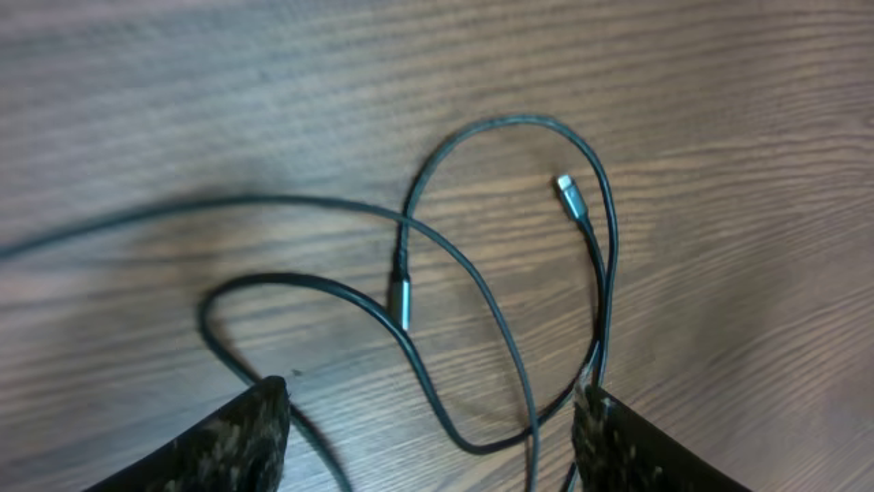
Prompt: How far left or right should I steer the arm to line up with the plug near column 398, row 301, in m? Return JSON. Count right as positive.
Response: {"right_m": -0.020}

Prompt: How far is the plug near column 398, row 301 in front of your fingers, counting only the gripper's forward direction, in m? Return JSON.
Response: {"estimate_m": 0.120}

